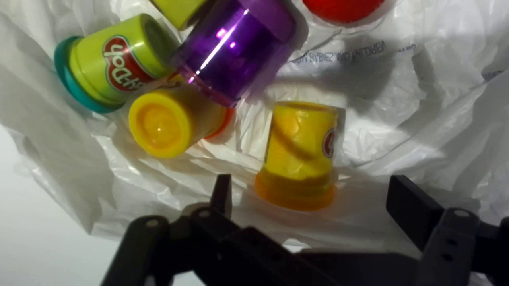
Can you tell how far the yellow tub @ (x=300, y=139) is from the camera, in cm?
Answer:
About 15.7 cm.
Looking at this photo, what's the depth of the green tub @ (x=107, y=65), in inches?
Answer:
About 6.3 in.
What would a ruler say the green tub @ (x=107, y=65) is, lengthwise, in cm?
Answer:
About 6.4 cm.
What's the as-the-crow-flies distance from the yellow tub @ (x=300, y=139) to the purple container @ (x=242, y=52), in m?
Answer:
About 0.054 m.
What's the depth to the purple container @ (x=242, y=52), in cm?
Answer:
About 14.3 cm.
